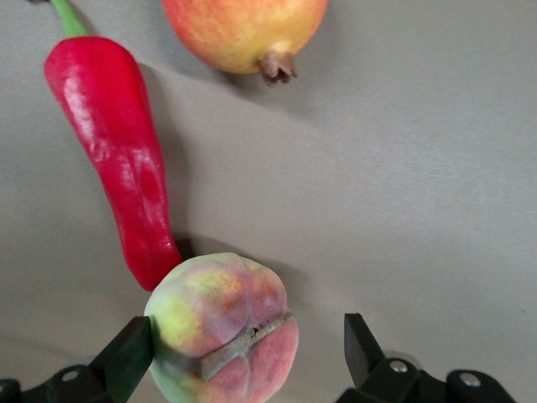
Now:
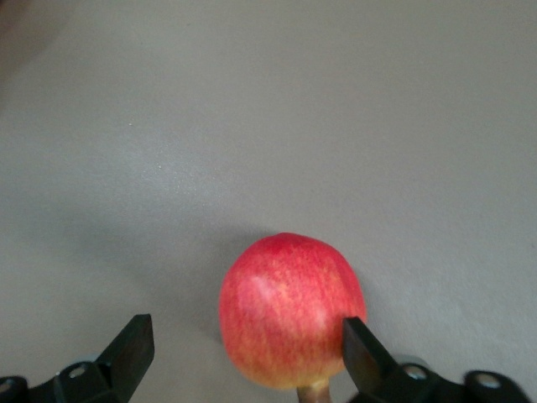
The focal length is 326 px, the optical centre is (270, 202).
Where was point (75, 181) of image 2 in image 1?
out of view
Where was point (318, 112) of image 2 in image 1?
out of view
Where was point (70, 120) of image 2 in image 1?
out of view
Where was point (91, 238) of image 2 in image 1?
out of view
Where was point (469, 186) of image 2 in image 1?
out of view
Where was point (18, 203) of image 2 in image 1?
out of view
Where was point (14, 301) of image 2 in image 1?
out of view
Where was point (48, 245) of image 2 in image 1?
out of view
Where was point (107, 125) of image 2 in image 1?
out of view
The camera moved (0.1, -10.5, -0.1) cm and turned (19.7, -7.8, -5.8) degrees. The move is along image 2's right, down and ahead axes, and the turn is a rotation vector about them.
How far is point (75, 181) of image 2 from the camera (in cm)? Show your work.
Match in image 1: out of view, so can't triangulate
Depth by eye ≈ 24.0 cm
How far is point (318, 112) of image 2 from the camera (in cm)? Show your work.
Match in image 1: out of view, so can't triangulate
Depth by eye ≈ 23.4 cm
